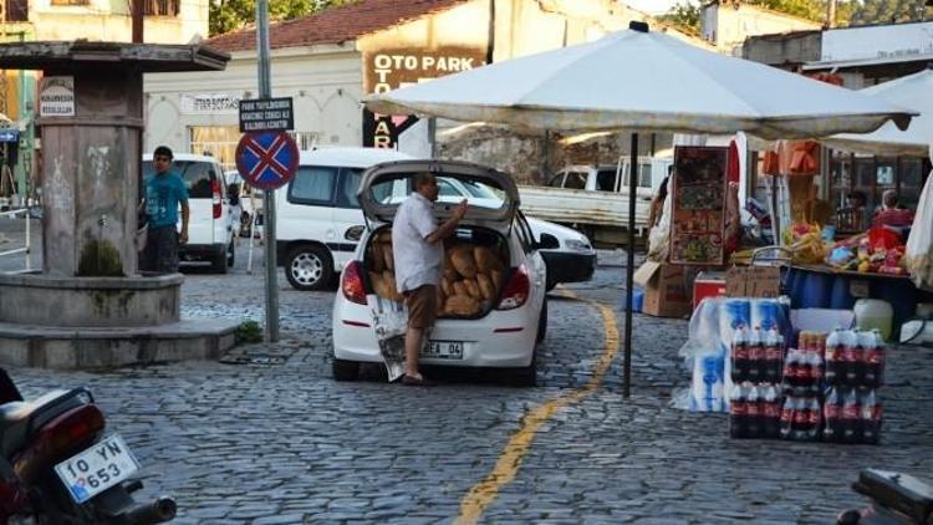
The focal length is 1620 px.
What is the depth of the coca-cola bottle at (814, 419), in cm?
1050.8
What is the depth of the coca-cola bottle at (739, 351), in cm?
1058.6
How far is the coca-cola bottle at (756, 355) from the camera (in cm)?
1056.2
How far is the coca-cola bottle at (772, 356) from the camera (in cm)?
1056.2
